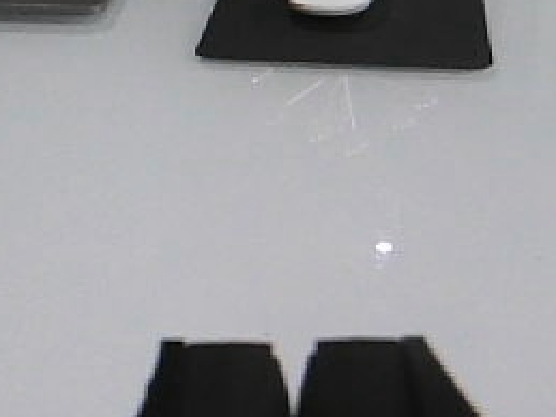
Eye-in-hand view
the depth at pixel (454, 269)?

~0.419 m

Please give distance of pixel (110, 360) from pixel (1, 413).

~0.041 m

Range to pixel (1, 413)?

~0.355 m

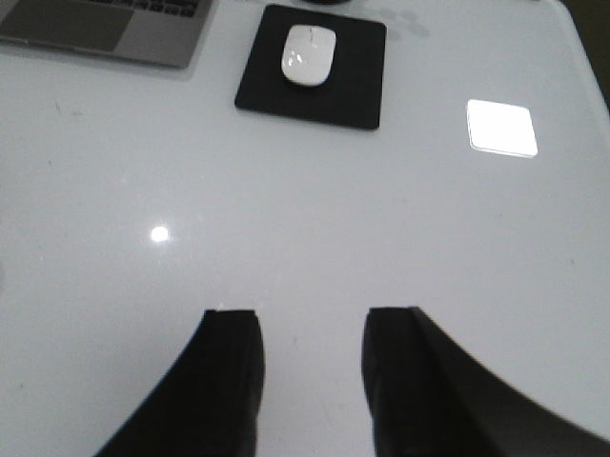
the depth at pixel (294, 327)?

~0.385 m

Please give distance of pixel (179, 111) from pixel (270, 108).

~0.097 m

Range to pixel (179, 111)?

~0.502 m

